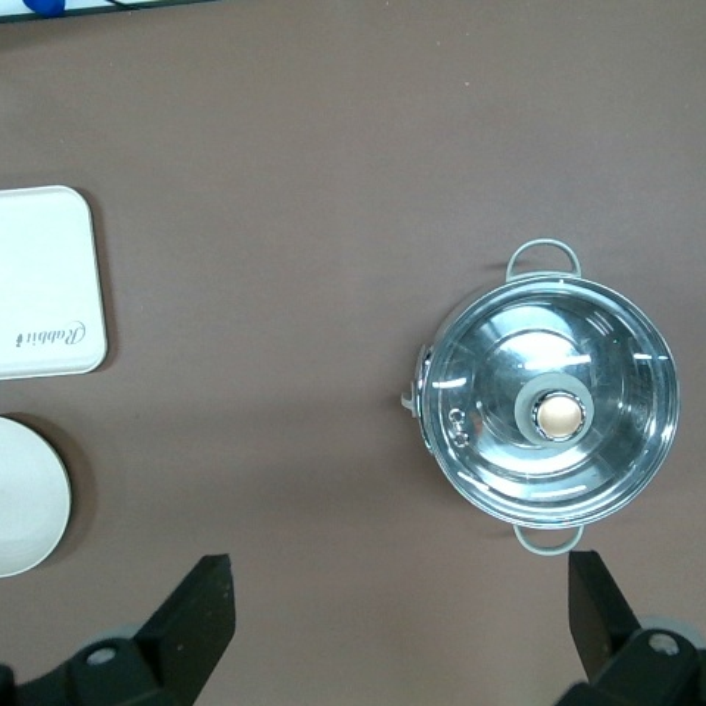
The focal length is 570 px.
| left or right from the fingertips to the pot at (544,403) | Right |
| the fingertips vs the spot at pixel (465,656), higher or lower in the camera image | Higher |
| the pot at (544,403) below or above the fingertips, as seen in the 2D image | Above |
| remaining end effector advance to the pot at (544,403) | 13 in |
